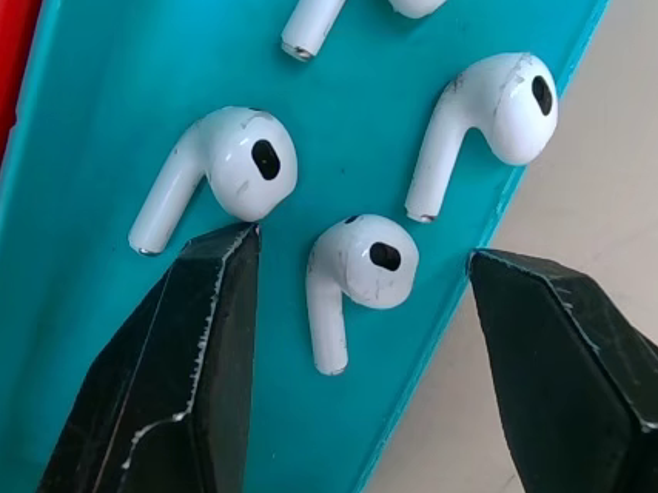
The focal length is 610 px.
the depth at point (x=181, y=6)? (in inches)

Point (x=181, y=6) sits about 3.6 in away.

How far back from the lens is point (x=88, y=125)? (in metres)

Point (x=88, y=125) sits about 0.089 m away.

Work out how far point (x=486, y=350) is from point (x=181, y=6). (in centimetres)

Roughly 7.4 cm in a straight line.

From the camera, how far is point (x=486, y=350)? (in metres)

Around 0.103 m.

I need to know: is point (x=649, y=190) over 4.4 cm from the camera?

yes

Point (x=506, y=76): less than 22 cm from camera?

yes

